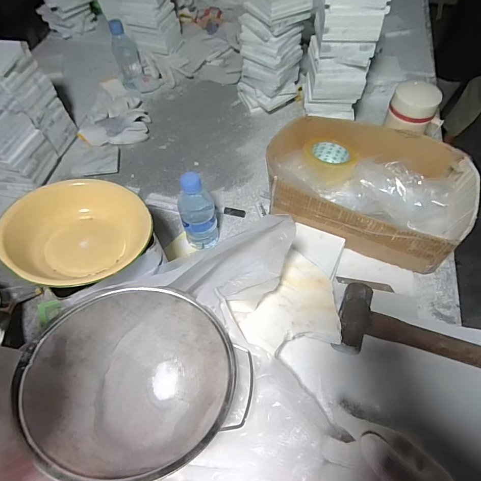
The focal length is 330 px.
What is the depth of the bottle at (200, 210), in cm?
60.0
